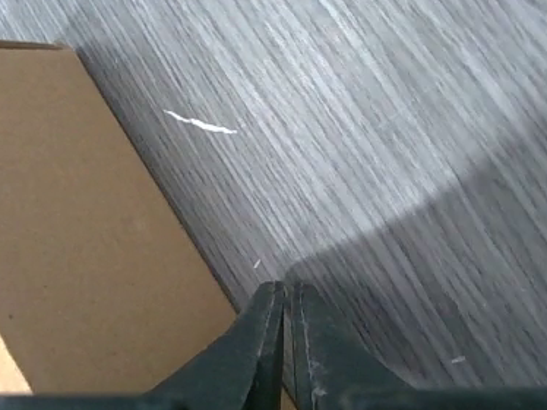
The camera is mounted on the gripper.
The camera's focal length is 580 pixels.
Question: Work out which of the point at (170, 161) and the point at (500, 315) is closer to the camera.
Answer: point at (500, 315)

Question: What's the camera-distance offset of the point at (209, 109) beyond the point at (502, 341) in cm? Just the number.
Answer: 3

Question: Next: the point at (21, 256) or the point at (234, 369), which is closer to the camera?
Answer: point at (234, 369)

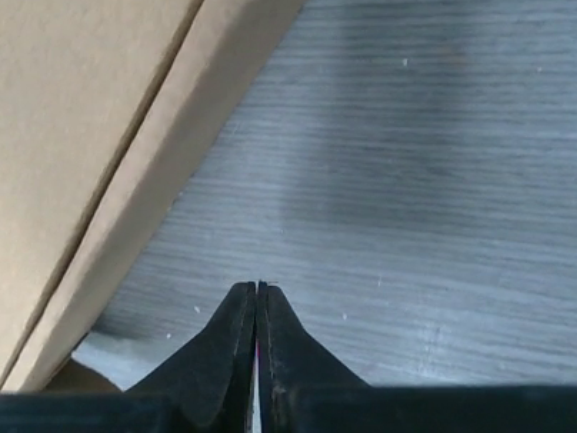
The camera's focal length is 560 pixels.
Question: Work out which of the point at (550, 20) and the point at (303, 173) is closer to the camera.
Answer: point at (550, 20)

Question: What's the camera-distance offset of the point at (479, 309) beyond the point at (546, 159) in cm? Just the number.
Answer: 3

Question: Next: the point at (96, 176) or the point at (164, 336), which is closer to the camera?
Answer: point at (96, 176)

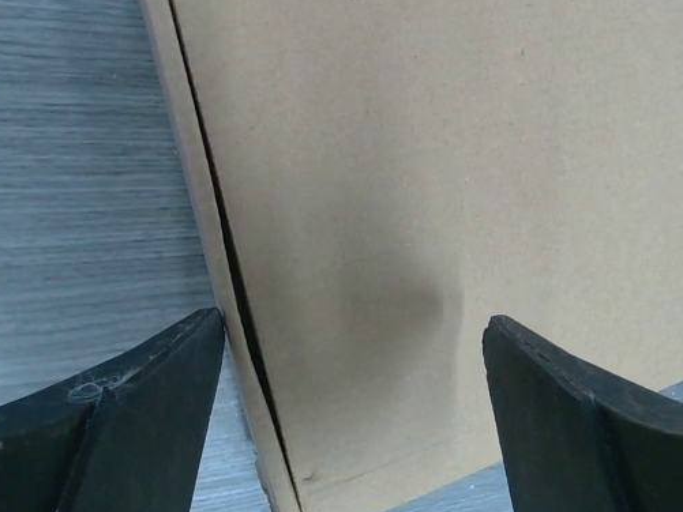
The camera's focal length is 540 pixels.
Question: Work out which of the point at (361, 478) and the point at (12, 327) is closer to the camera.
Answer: point at (361, 478)

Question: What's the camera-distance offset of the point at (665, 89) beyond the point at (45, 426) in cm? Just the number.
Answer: 11

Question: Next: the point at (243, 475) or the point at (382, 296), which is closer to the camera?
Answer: point at (382, 296)

